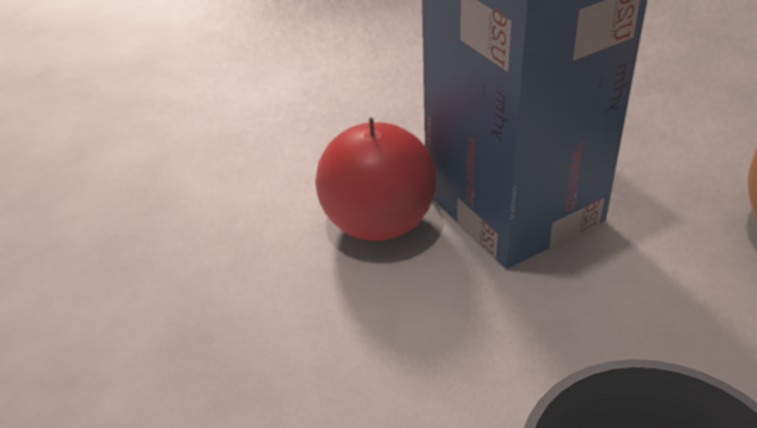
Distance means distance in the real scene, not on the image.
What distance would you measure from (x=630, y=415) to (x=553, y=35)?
15.0cm

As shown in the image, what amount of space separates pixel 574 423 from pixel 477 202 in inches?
6.19

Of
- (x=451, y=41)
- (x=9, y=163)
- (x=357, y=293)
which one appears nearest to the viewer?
(x=451, y=41)

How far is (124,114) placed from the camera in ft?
1.694

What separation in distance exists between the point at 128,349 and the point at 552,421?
0.212m

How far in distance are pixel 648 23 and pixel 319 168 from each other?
318 millimetres

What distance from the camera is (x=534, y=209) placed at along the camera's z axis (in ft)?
1.211

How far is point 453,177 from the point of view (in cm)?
39.8

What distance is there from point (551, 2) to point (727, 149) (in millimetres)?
212

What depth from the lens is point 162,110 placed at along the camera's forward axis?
1.699 ft

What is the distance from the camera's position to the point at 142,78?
0.551m

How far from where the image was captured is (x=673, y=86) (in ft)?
1.656

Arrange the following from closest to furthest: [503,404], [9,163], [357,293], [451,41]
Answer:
[503,404] → [451,41] → [357,293] → [9,163]

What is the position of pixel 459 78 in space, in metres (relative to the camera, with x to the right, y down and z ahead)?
(0.038, -0.063, 0.356)

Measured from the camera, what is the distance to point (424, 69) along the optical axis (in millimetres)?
382

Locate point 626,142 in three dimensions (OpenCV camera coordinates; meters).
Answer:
(0.150, -0.043, 0.462)

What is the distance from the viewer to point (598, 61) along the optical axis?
1.090 ft

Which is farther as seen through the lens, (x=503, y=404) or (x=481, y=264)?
(x=481, y=264)

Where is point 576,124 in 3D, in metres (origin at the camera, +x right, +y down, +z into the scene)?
(0.090, -0.041, 0.349)

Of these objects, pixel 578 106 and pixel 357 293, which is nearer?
pixel 578 106

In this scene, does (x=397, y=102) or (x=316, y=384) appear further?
(x=397, y=102)

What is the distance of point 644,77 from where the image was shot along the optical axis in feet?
1.692

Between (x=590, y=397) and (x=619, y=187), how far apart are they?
0.214m
